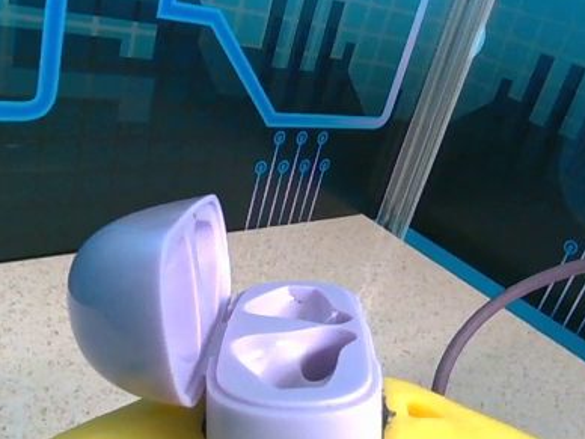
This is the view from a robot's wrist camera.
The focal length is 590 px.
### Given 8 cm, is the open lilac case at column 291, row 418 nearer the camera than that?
yes

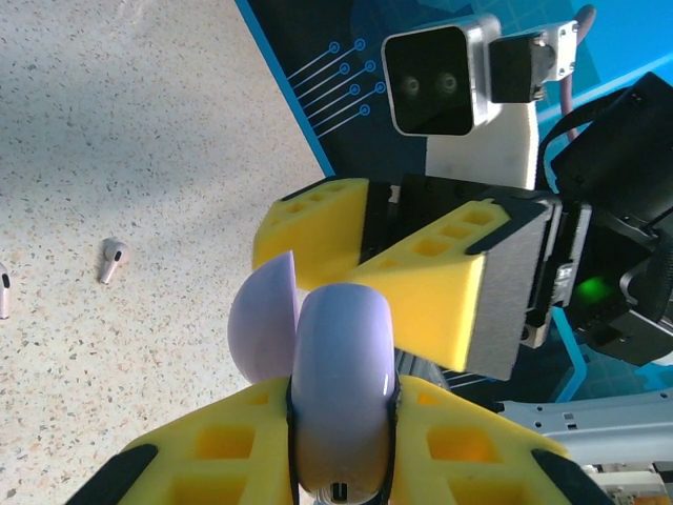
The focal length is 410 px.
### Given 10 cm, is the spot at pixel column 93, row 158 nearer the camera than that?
no

